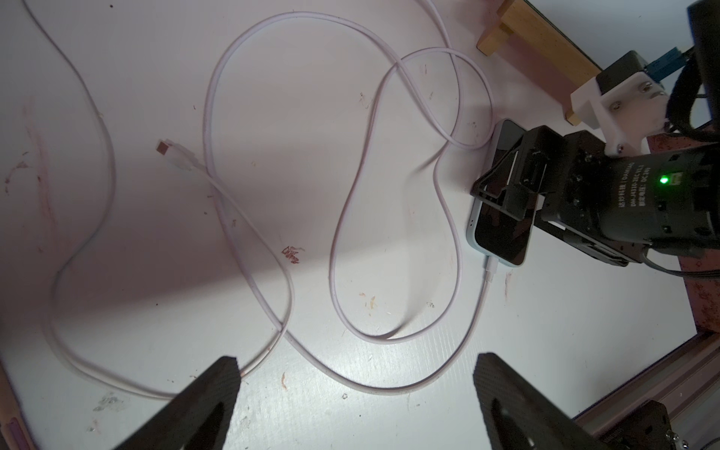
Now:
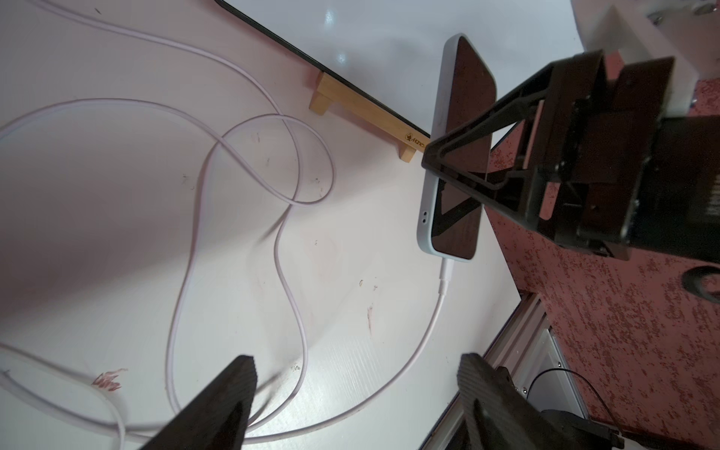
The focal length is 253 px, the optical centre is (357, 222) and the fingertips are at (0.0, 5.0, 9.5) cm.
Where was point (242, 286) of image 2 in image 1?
[397, 209]
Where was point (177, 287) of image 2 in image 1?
[345, 193]
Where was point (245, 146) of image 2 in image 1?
[414, 75]
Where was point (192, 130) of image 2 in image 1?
[374, 51]
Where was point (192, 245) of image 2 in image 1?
[362, 160]
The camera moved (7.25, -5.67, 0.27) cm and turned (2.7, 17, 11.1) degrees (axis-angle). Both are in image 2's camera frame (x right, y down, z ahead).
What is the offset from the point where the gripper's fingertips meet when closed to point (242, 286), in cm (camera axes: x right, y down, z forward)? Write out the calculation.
Same point in image 1: (397, 209)
Lens distortion: small
Corrected for the turn = (397, 209) rotated by (-2.7, -17, -11.1) degrees = (320, 221)
Shift in x = 320 - 242 = 78 px
Pixels from centre = 320 - 357 = -37 px
Depth = (focal length * move right - pixels from centre * move ahead) / shift = (253 * 7.25 - (-37) * 0.27) / 78 = (1834.25 - (-9.99)) / 78 = 1844.24 / 78 = 23.6 cm
Right of the camera: about -10.7 cm
Down from the camera: about 5.6 cm
From the fingertips = (right, down, depth) - fingertips = (-10.7, 5.6, 23.6) - (0.0, 5.0, 9.5) = (-10.7, 0.6, 14.1) cm
Between the fingers? no
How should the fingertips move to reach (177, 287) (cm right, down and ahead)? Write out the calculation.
Same point in image 1: (345, 193)
Lens distortion: small
Corrected for the turn = (345, 193) rotated by (-2.7, -17, -11.1) degrees = (262, 214)
Shift in x = 262 - 177 = 85 px
Pixels from centre = 262 - 357 = -95 px
Depth = (focal length * move right - pixels from centre * move ahead) / shift = (253 * 7.25 - (-95) * 0.27) / 85 = (1834.25 - (-25.65)) / 85 = 1859.9 / 85 = 21.9 cm
Right of the camera: about -15.6 cm
Down from the camera: about 5.3 cm
From the fingertips = (right, down, depth) - fingertips = (-15.6, 5.3, 21.9) - (0.0, 5.0, 9.5) = (-15.6, 0.3, 12.4) cm
Between the fingers? no
